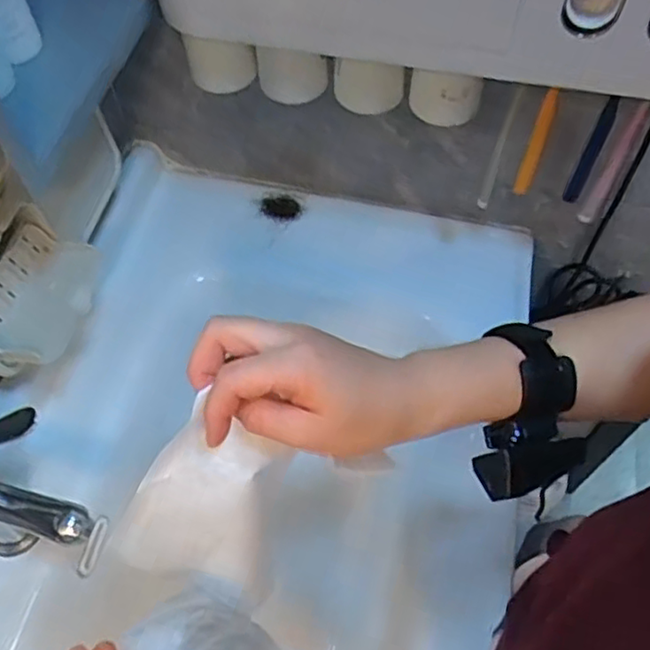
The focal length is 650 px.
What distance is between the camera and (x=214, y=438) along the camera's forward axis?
339 millimetres

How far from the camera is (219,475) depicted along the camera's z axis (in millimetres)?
364

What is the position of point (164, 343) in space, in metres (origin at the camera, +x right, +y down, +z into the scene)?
(-0.172, 0.020, 0.700)

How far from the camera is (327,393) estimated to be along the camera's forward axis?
0.332 meters

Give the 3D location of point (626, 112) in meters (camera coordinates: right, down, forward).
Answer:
(0.240, -0.169, 0.509)

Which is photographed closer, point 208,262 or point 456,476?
point 456,476

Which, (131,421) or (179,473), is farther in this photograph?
(131,421)

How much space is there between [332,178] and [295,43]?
0.871 ft

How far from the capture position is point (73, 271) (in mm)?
576

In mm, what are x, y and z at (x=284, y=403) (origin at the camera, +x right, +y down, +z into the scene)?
(-21, 41, 338)

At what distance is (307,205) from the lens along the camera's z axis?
802 mm

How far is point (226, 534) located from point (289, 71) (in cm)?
40.3

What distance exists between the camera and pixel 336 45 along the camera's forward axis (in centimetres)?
52.7

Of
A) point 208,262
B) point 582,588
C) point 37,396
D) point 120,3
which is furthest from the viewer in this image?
point 208,262

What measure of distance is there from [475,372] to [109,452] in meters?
0.415

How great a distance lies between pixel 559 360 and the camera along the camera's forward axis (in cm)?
37.7

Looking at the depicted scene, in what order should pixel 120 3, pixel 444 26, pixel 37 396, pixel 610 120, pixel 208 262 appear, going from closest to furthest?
pixel 444 26, pixel 610 120, pixel 120 3, pixel 37 396, pixel 208 262

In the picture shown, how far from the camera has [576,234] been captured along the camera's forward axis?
2.506 feet

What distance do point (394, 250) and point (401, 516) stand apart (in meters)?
0.325

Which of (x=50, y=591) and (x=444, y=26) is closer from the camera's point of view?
(x=444, y=26)

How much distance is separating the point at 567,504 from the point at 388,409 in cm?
26.2

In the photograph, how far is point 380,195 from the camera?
79.7cm

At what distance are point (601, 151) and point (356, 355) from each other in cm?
35.2
